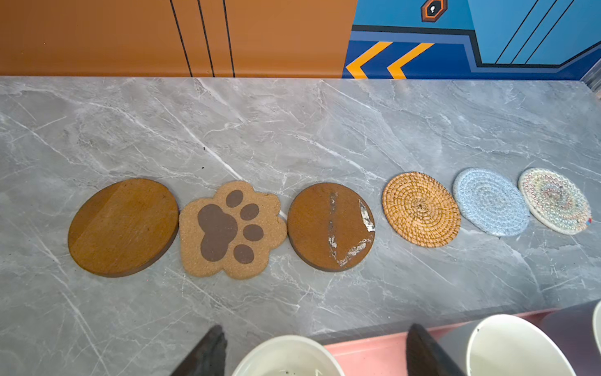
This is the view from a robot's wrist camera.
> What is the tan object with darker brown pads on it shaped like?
An animal's paw
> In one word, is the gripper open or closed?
Open
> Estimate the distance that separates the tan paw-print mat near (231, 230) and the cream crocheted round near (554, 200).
46.1 cm.
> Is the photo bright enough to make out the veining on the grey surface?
Yes, the lighting is bright and even enough to show the pale veins clearly.
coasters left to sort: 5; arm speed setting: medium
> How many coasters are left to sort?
5 coasters
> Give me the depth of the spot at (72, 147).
38.5 cm.
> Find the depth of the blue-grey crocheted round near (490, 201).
37.8 cm.
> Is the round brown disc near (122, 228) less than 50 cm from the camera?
Yes.
